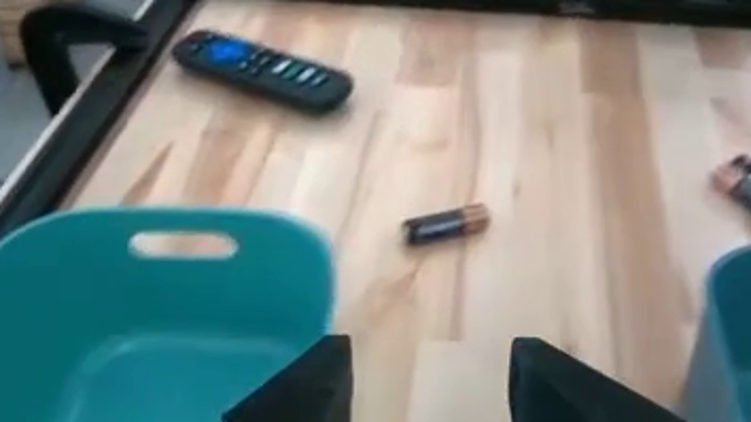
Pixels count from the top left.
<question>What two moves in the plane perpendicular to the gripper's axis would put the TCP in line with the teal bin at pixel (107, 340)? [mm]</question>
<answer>141 mm left; 102 mm down</answer>
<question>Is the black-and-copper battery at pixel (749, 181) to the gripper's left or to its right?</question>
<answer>right</answer>
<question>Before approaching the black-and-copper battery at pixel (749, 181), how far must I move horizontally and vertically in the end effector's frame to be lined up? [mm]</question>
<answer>211 mm right; 44 mm down</answer>
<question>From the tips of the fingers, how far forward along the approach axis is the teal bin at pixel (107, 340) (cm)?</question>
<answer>20.4 cm</answer>
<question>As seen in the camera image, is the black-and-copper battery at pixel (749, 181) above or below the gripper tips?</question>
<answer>above</answer>
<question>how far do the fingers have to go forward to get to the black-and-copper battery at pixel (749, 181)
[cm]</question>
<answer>29.5 cm</answer>
